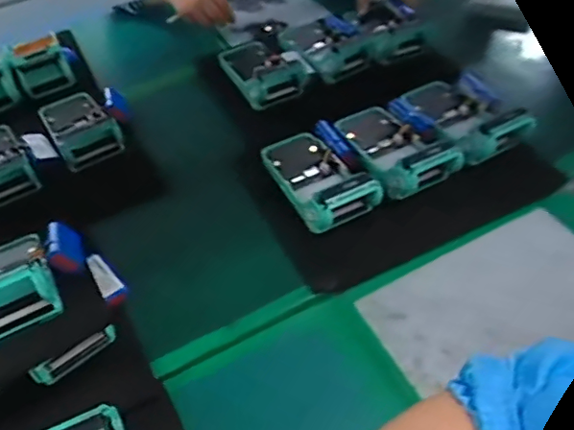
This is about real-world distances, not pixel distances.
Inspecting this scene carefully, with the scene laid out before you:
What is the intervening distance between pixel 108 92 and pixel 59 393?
17.95 inches

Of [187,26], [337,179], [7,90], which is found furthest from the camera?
[187,26]

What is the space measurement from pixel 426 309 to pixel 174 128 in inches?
16.93

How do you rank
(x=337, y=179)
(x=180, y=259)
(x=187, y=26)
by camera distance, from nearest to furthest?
(x=337, y=179) < (x=180, y=259) < (x=187, y=26)

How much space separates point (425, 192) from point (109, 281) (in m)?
0.38

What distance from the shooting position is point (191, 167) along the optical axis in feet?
2.41

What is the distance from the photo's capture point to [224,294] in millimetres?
745

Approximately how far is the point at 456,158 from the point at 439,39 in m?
0.35

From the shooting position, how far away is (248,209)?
0.69 meters

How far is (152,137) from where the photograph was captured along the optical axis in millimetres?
754

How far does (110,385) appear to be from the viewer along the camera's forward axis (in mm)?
525

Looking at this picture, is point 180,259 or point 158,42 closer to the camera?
point 180,259

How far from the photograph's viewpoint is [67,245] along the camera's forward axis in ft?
1.80

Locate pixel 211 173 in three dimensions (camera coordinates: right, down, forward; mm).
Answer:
(-101, -56, 726)

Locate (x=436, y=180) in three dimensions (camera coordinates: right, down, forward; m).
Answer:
(0.176, -0.040, 0.637)

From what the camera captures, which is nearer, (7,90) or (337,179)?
(337,179)

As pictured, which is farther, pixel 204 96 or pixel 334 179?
pixel 204 96

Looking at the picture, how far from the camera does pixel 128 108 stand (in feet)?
2.59

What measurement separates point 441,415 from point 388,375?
0.710 ft

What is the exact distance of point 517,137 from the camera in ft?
2.10

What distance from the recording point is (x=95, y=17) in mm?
1069

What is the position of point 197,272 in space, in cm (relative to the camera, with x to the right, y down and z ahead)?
(-12.3, 7.8, 73.8)

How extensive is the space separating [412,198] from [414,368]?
210 millimetres
